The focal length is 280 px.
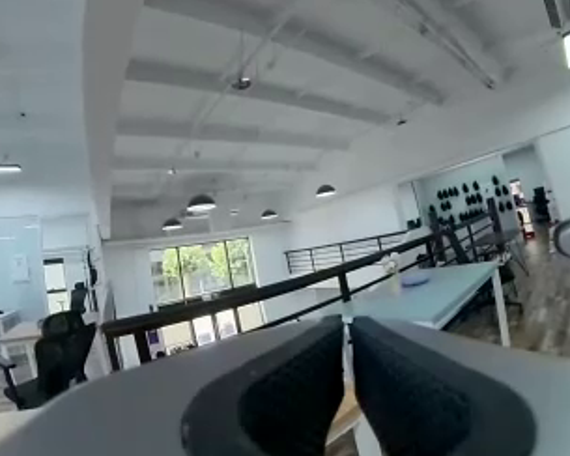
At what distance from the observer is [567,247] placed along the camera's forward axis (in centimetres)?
13.9

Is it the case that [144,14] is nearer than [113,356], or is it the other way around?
[113,356]

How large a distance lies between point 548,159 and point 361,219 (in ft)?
13.278

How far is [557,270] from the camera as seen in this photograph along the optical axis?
3080 millimetres

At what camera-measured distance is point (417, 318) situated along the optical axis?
1.418 metres

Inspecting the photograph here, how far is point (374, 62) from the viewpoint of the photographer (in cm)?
381.1

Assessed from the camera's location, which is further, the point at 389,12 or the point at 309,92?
the point at 309,92

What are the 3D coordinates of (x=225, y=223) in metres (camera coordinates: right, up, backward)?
(-1.459, 0.098, -7.034)

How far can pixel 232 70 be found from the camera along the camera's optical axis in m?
3.881

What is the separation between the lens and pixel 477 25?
270.4 cm

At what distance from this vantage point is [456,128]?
193.74 inches

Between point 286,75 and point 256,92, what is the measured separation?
59.6 cm

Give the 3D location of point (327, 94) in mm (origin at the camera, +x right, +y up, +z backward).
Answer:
(752, 2511, -4887)

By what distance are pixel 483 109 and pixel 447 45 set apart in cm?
237.4

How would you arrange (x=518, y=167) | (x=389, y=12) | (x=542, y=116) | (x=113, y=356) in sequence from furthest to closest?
(x=518, y=167), (x=542, y=116), (x=389, y=12), (x=113, y=356)

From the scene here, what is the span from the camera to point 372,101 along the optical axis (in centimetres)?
536.2

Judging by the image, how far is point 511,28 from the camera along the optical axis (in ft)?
8.743

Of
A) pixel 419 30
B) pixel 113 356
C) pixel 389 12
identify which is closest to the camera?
pixel 113 356

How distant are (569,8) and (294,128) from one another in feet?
17.981

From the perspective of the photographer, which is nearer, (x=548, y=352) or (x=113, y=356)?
(x=113, y=356)

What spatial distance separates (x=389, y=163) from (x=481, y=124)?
2.211 metres

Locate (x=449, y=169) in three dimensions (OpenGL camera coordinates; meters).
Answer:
(3.432, 1.168, -5.181)

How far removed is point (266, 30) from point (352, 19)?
108.9 cm
